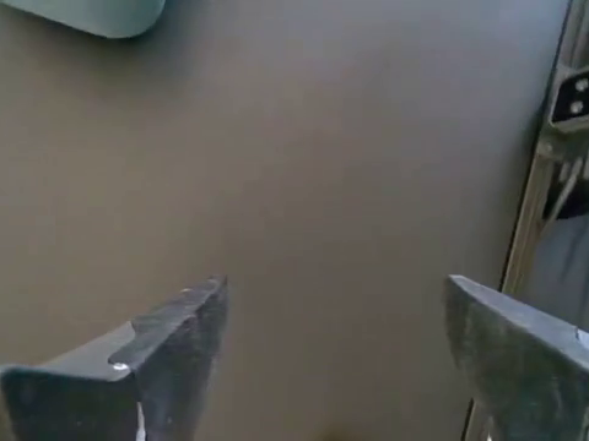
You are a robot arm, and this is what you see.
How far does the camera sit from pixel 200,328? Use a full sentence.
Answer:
The camera sees pixel 200,328 at a depth of 93 mm.
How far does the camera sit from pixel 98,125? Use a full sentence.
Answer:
The camera sees pixel 98,125 at a depth of 267 mm.
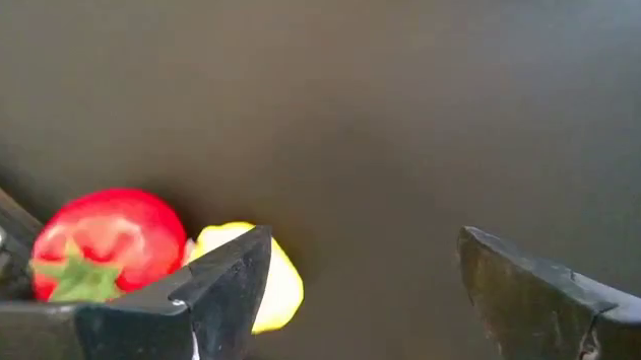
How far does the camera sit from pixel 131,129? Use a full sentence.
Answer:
The camera sees pixel 131,129 at a depth of 202 mm.
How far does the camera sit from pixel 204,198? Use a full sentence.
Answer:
The camera sees pixel 204,198 at a depth of 214 mm.
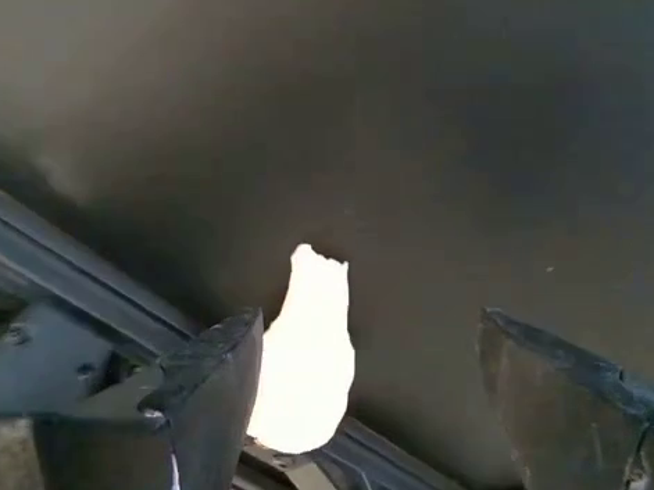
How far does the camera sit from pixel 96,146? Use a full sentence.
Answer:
The camera sees pixel 96,146 at a depth of 136 mm.
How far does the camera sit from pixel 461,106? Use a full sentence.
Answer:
The camera sees pixel 461,106 at a depth of 119 mm.
